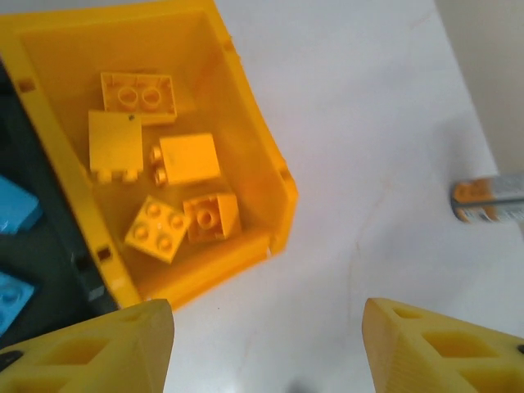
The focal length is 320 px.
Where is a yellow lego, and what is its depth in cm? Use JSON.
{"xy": [159, 228], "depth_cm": 20.4}
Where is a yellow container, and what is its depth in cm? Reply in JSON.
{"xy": [57, 53], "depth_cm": 17.9}
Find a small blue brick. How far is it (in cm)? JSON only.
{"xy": [20, 210], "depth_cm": 18.2}
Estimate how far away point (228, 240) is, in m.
0.24
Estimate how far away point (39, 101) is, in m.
0.15
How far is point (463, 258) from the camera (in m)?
0.39
